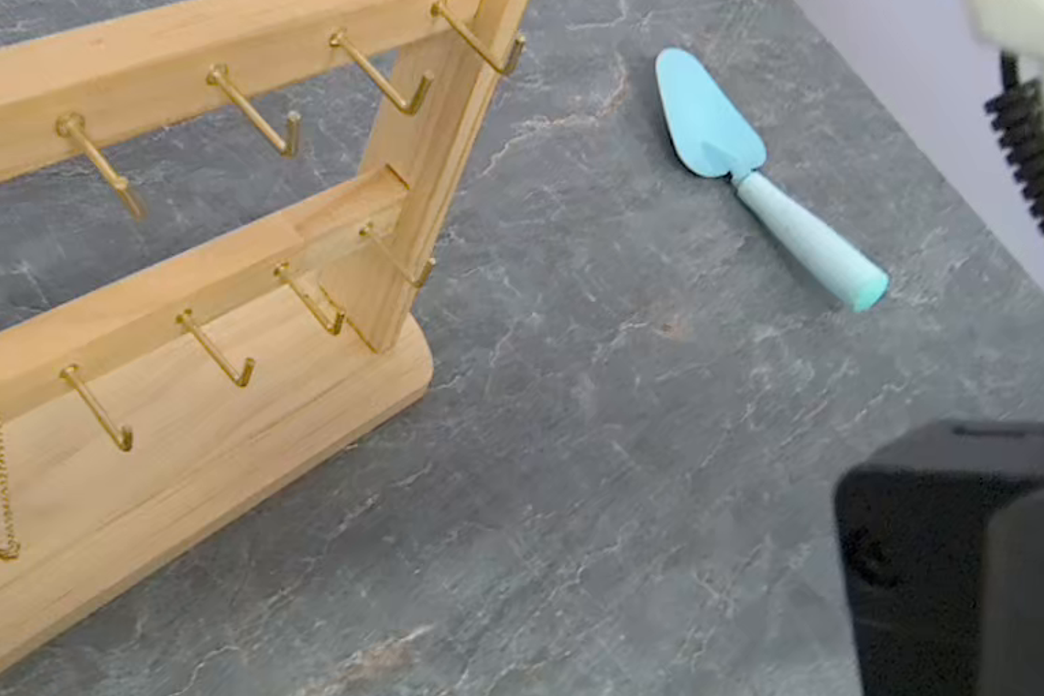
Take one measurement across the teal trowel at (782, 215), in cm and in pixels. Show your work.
Physical size ≈ 18.7 cm
Opposite edges: (657, 73), (864, 309)
Size in the image = √((864 − 657)² + (309 − 73)²) = 314 px
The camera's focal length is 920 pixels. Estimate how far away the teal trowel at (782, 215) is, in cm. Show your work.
Depth = focal length × physical size ÷ size in the image = 920 × 18.7 ÷ 314 = 54.8 cm
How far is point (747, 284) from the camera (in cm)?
52.9
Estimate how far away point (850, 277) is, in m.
0.515
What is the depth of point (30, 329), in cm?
26.8
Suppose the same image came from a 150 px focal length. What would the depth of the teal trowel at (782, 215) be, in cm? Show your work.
Depth = focal length × physical size ÷ size in the image = 150 × 18.7 ÷ 314 = 8.9 cm
